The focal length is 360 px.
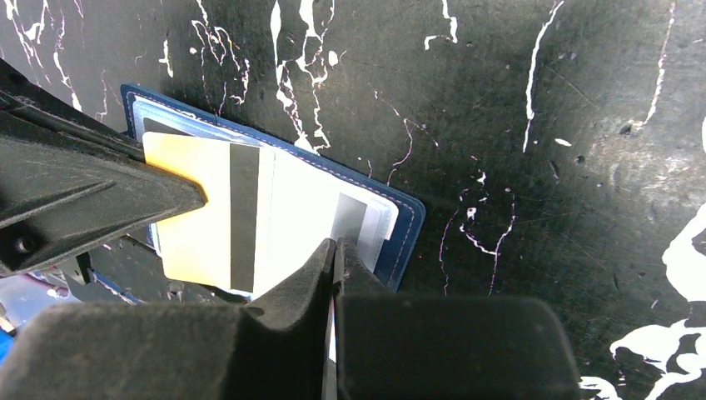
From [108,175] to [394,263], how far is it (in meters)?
0.12

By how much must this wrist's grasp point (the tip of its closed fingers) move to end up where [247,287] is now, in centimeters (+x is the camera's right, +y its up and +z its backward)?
(-4.6, -2.4, -3.3)

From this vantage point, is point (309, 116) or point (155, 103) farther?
point (155, 103)

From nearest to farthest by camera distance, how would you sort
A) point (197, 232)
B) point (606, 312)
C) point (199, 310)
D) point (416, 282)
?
1. point (199, 310)
2. point (606, 312)
3. point (416, 282)
4. point (197, 232)

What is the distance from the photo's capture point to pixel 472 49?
0.11 meters

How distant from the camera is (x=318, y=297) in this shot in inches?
3.44

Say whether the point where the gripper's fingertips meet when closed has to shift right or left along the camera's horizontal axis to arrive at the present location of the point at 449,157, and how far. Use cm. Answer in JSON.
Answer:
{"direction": "right", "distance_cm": 4.0}

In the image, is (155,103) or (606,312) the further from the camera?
(155,103)

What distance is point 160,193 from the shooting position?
15.6 cm

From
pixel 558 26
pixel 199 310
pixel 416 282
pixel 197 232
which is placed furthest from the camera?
pixel 197 232

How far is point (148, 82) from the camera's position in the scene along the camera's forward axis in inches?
7.14

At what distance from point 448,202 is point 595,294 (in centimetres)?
5.6

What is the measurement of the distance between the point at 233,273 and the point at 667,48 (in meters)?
0.18

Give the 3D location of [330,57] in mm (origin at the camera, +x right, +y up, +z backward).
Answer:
(-8, 52, -128)

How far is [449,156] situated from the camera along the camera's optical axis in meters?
0.12

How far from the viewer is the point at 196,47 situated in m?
0.16

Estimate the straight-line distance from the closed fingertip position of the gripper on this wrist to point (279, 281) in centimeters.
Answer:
4.4

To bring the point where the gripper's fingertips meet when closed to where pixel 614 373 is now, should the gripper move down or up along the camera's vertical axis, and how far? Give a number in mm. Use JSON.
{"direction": "down", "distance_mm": 42}

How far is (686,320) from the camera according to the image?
107 millimetres

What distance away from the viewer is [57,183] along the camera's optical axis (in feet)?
0.47

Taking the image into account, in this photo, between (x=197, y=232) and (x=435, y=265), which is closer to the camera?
(x=435, y=265)

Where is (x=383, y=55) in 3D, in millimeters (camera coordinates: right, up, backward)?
(10, 49, -119)

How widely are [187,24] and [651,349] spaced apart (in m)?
0.21

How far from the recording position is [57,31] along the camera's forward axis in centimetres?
20.2

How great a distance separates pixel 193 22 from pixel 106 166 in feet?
0.23

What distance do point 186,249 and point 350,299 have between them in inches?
6.49

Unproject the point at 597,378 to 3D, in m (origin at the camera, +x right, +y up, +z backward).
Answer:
(0.088, -0.063, -0.128)
